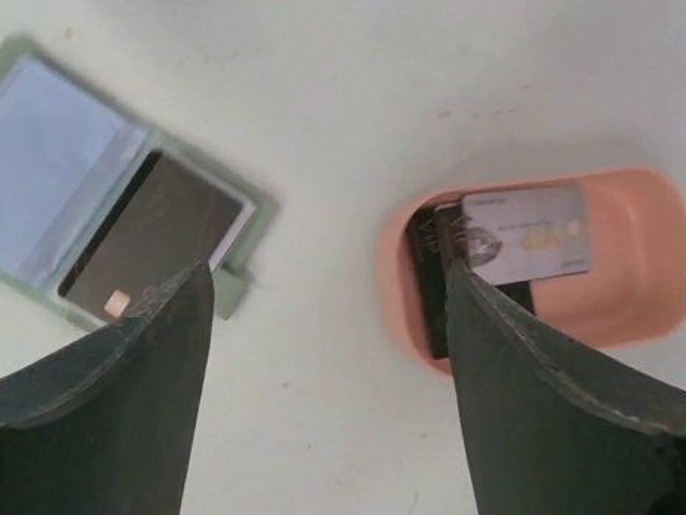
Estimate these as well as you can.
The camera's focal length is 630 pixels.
Is the thin pale card near 528,245 leftwards compared to the claw? Reply YES or NO.
NO
What forward advance puts the fingertips level with the thin pale card near 528,245, in inches?
5.5in
